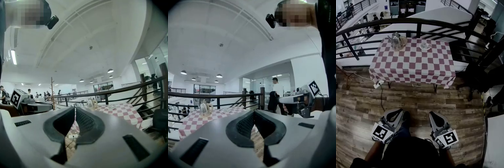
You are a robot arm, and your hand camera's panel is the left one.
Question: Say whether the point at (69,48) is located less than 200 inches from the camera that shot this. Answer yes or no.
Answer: yes

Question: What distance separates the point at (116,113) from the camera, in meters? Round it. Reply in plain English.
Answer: The point at (116,113) lies at roughly 0.58 meters from the camera.

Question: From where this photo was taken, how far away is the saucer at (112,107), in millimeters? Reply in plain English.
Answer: In this image, the depth of the saucer at (112,107) is roughly 780 millimeters.

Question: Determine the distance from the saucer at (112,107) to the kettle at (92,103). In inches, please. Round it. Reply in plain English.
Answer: The saucer at (112,107) and the kettle at (92,103) sit about 14 inches from each other.

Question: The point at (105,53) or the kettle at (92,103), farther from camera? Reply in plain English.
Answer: Looking at the point at (105,53) and the kettle at (92,103), the one further back is the point at (105,53).

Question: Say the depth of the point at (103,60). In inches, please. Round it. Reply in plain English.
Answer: The distance between the lens and the point at (103,60) is 168 inches.

